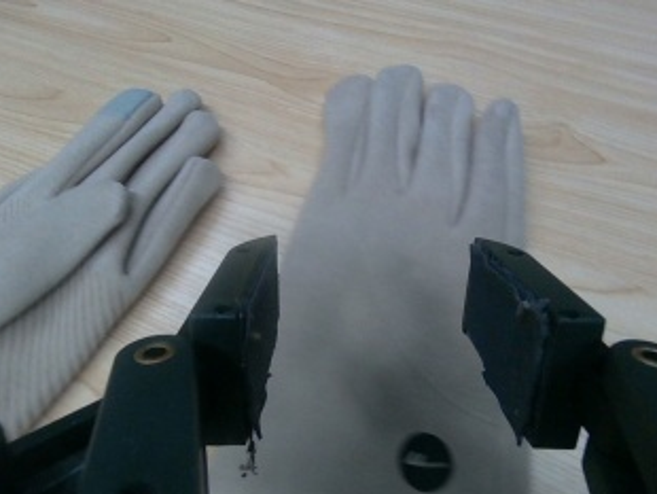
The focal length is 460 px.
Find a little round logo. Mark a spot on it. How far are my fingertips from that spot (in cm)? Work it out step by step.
Where the fingertips would meet: pixel (364, 280), depth ≈ 11.2 cm
Little round logo: pixel (427, 461), depth ≈ 12.5 cm
Forward = object depth − fingertip depth = 12.5 − 11.2 = 1.3 cm
Right of the fingertips ≈ 1.8 cm
Down from the fingertips ≈ 5.0 cm
Straight-line distance = √(forward² + right² + down²) = √(1.3² + 1.8² + 5.0²) = 5.5 cm
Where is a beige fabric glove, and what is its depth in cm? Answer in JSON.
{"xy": [3, 306], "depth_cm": 15.1}
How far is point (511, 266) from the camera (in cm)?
8.7
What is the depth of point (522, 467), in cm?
12.9
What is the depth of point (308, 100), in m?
0.227
